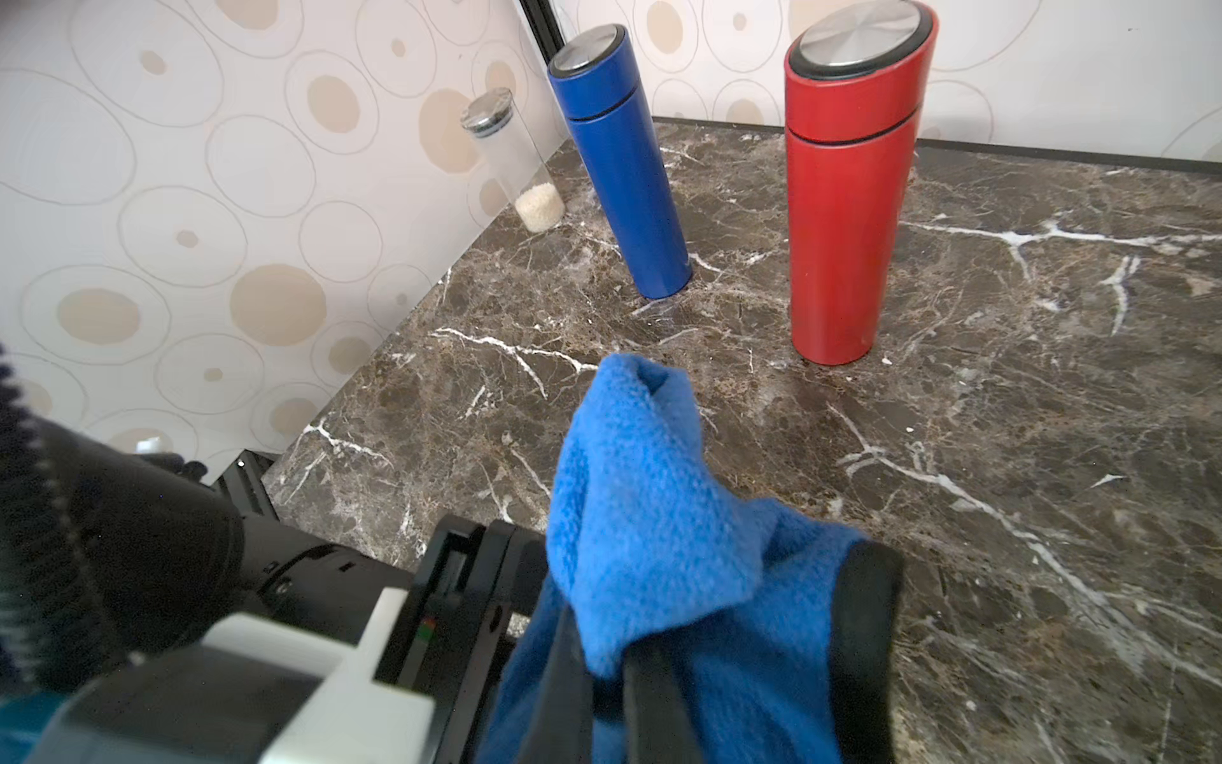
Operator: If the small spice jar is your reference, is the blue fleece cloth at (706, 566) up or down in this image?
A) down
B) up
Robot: A
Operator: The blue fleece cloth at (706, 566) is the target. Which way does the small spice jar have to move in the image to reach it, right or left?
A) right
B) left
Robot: A
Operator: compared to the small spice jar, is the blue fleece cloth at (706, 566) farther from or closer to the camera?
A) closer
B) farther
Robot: A
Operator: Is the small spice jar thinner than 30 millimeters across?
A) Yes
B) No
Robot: B
